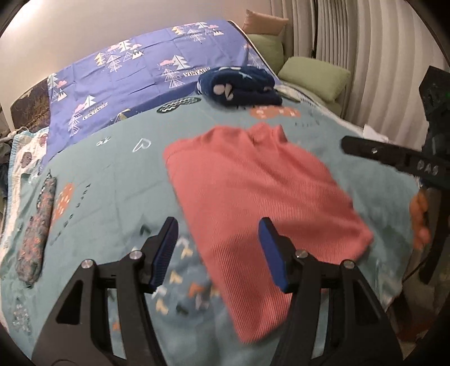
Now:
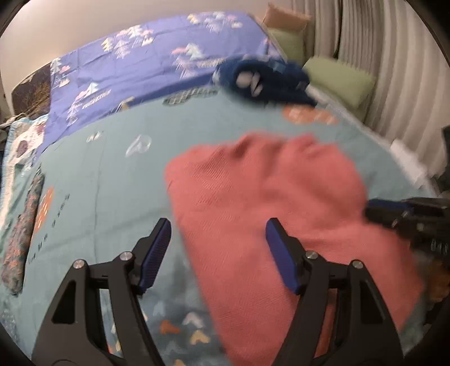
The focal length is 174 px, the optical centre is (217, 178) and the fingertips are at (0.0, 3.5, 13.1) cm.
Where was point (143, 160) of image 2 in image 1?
[146, 156]
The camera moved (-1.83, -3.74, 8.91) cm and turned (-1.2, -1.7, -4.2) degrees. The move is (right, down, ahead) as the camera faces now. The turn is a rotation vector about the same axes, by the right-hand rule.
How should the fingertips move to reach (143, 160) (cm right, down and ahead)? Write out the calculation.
In image 1: (146, 156)
Lens distortion: too large to triangulate
Depth ≈ 21.8 cm
Right of the camera ≈ -10.1 cm
Down from the camera ≈ -2.4 cm
Offset = (right, down, depth) − fingertips = (-10.1, -2.4, 21.8) − (0.0, 3.5, 13.1) = (-10.1, -5.9, 8.7) cm
Is that point where the fingertips would close? no
